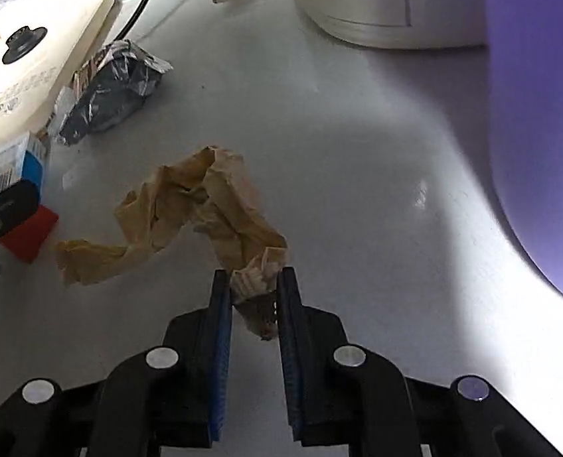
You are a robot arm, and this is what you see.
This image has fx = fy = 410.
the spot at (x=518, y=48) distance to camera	8.6 cm
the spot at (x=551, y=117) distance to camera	8.4 cm
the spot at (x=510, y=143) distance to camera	12.0 cm
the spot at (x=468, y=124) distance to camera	18.4 cm
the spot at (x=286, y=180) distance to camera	19.2 cm
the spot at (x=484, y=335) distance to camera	13.4 cm
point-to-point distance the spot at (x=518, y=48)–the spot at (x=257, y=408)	14.2 cm
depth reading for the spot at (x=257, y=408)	14.0 cm
